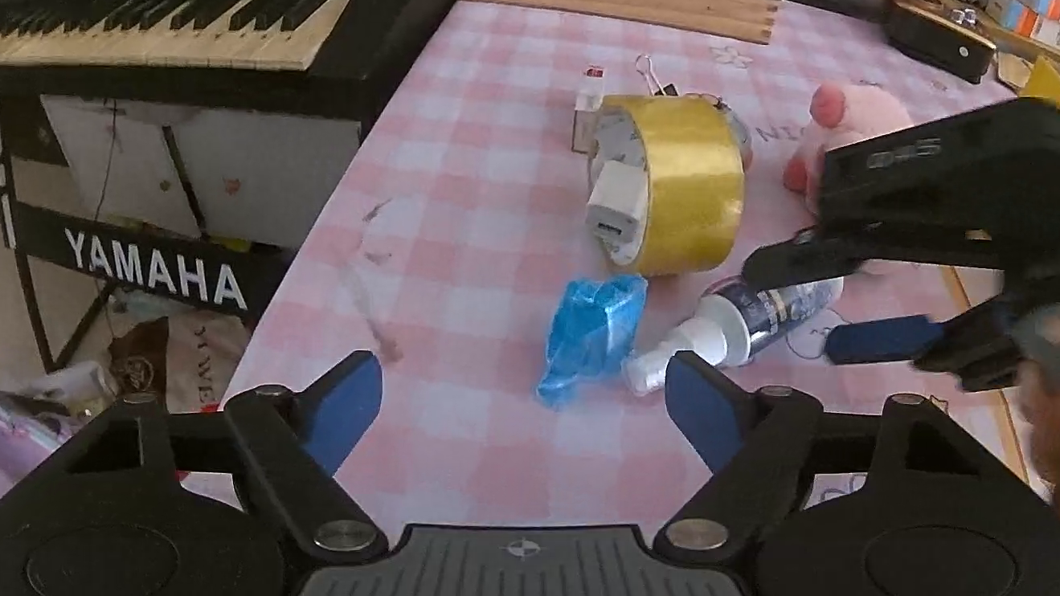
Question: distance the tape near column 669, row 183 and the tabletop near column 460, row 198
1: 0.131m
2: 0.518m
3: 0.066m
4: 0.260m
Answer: 1

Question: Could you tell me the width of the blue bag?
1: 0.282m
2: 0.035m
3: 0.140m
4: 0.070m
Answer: 2

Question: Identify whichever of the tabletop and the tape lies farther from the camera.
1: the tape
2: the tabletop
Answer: 2

